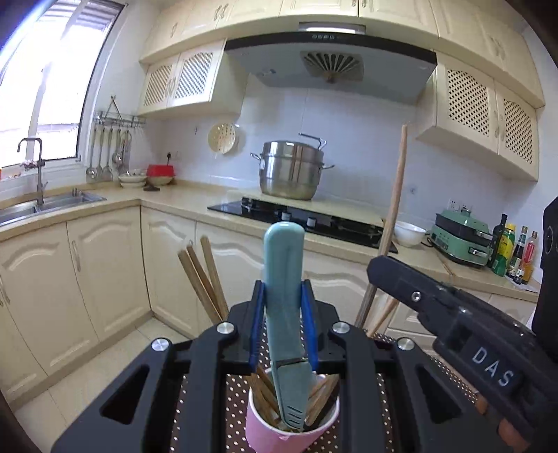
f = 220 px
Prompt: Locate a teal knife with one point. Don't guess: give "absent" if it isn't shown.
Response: column 284, row 279

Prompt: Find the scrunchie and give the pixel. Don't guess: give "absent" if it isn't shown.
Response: absent

